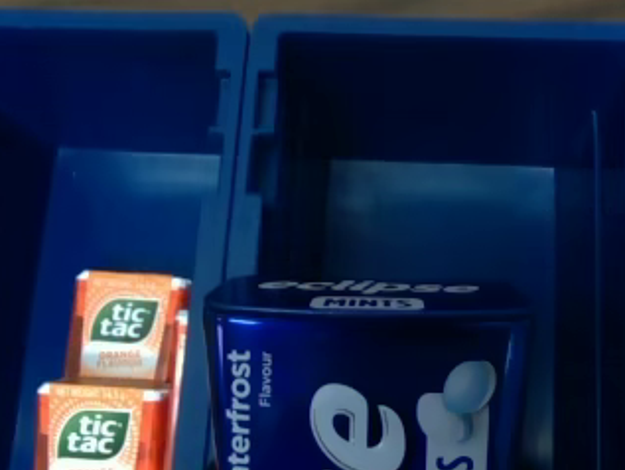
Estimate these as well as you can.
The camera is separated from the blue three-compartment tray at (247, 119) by 15cm.
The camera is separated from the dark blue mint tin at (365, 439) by 6cm.
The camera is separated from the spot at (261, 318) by 7cm.
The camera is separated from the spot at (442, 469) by 6cm.
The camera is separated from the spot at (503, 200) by 21cm.
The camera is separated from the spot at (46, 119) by 22cm.
